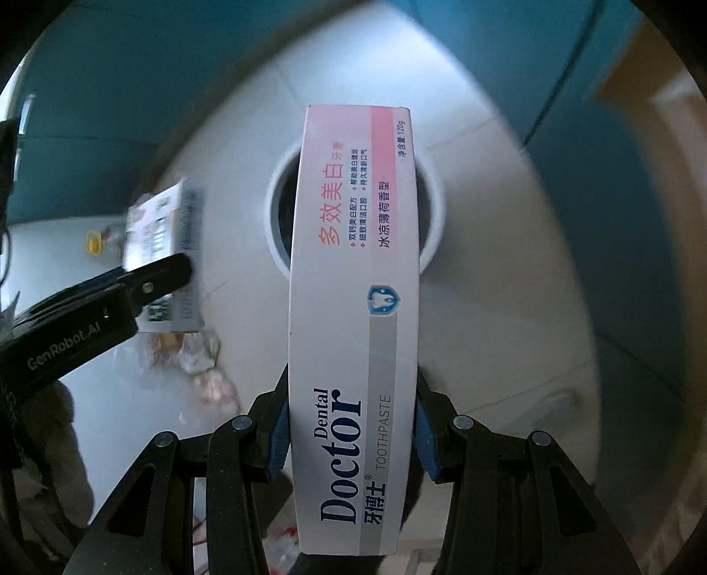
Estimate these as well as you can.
> Estimate depth: the spot at pixel <307, 493>. Answer in inches.
about 3.7 inches
> what is distance of the spot at pixel <519, 333> to the camera
Answer in inches.
about 19.0 inches
> Am I right that the spot at pixel <374, 278> is closer to the camera than the spot at pixel <541, 224>, or not? (yes/no)
yes
> I wonder if the spot at pixel <577, 346> is further away from the camera than the spot at pixel <314, 116>. (yes/no)
yes
> For the log: distance between the spot at pixel <577, 346> and the spot at pixel <325, 190>? Answer in inches.
about 24.2 inches
> Estimate how far the spot at pixel <541, 224> lies from the spot at pixel <314, 116> in the physical scene. Answer in inches.
about 20.1 inches
